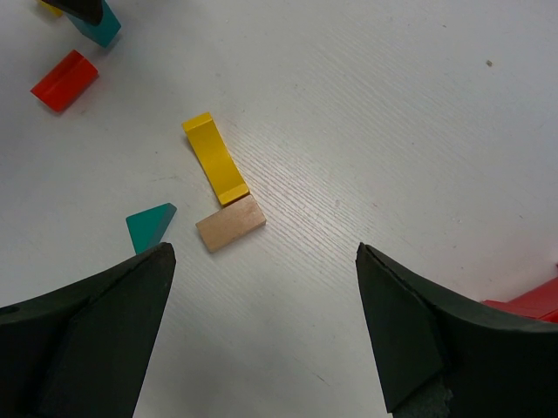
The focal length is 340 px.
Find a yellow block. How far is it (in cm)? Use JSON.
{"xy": [229, 186], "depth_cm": 26.9}
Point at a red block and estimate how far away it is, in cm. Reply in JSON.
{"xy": [71, 77], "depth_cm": 28.2}
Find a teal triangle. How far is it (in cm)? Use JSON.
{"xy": [148, 225], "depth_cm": 25.9}
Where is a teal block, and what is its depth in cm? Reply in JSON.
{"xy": [101, 34], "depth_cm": 28.7}
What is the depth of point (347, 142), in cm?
30.3
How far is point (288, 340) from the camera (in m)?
0.275
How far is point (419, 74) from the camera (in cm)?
31.7
